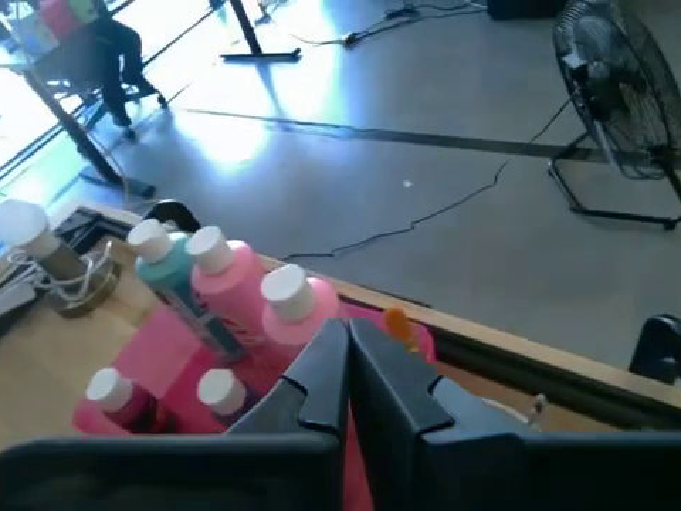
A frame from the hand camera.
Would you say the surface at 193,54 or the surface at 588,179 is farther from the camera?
surface at 193,54
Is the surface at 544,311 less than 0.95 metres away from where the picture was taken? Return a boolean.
false
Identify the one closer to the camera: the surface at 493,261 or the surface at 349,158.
surface at 493,261
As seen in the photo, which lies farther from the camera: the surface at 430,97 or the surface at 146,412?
surface at 430,97
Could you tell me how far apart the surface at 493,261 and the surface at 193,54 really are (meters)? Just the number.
3.09
